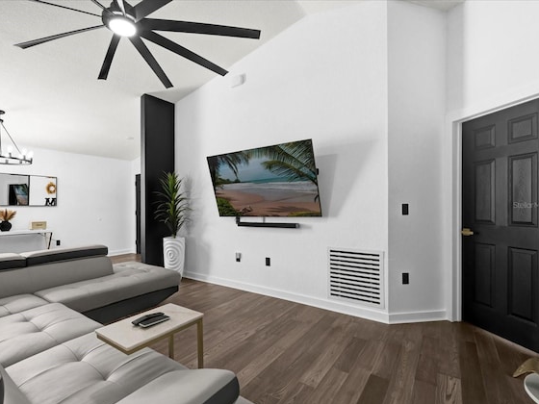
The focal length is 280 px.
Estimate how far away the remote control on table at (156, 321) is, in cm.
166.0
